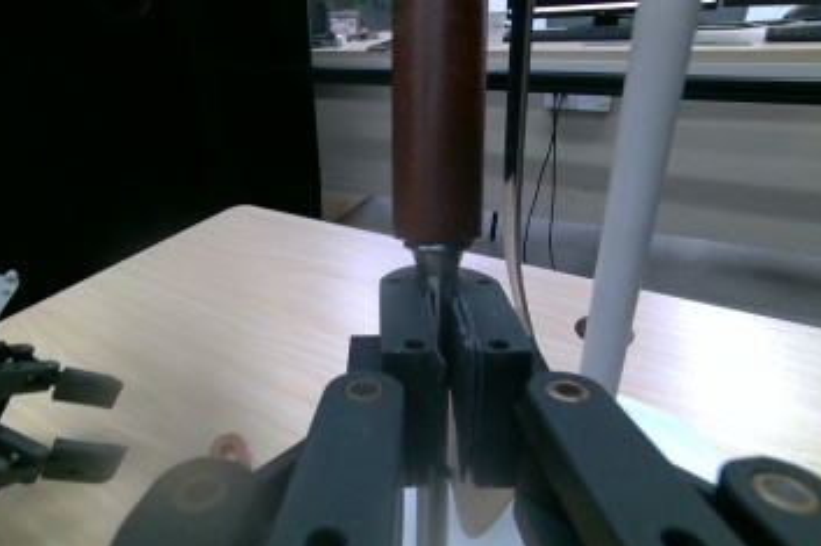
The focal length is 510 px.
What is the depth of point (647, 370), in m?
0.40
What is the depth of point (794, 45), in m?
1.14
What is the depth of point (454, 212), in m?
0.10
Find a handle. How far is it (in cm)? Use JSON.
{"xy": [438, 115], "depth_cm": 9.3}
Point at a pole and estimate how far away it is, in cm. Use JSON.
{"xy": [640, 175], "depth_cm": 18.2}
